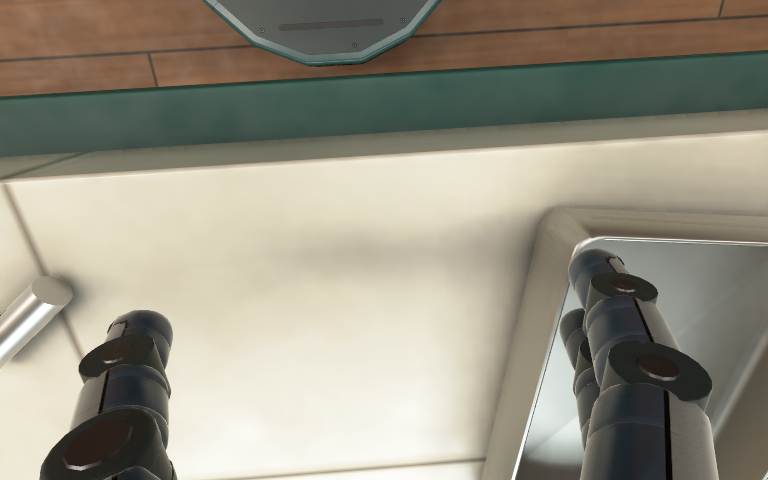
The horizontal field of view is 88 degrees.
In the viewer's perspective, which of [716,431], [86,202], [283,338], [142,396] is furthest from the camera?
[716,431]

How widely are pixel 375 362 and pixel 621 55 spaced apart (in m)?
1.115

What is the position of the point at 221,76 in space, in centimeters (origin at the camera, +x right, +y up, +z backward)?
(-39.4, 39.6, -97.5)

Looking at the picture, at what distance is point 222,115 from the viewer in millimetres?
217

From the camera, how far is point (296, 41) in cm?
73.7

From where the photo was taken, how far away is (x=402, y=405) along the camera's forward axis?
227 millimetres

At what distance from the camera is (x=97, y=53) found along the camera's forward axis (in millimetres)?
943

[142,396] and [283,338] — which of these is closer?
[142,396]

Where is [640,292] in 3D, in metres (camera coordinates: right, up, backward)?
(0.057, -0.012, -0.089)

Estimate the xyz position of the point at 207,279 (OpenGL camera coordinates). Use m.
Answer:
(-0.083, -0.019, -0.189)

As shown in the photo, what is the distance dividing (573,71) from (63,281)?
0.902 ft

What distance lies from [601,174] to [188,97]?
0.682ft

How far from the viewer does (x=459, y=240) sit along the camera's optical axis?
0.187 m

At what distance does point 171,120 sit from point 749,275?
0.307m

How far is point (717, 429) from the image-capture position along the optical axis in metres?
0.239

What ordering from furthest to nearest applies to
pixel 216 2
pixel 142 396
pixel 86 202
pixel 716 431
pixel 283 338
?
pixel 216 2 → pixel 716 431 → pixel 283 338 → pixel 86 202 → pixel 142 396

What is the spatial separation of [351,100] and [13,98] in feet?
0.577

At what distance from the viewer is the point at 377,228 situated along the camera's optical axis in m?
0.183

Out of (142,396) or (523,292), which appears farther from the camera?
(523,292)

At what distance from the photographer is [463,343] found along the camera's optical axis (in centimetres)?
21.1

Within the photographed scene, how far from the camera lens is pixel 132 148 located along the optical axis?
0.728ft

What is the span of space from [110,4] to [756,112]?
116.4 cm
